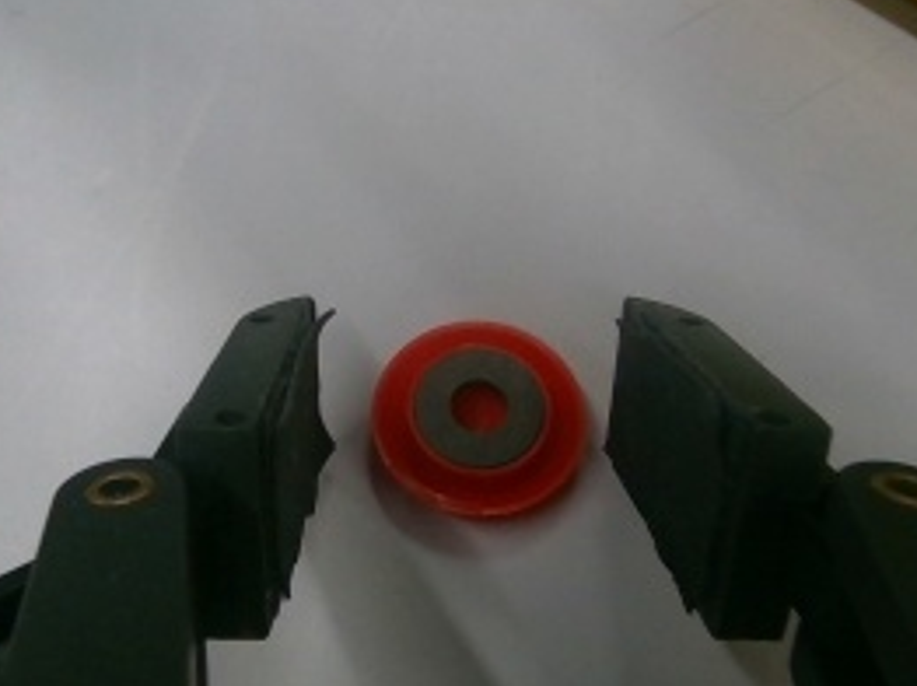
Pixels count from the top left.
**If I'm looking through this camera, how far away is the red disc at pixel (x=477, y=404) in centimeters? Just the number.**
10.7

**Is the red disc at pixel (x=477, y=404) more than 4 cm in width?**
no

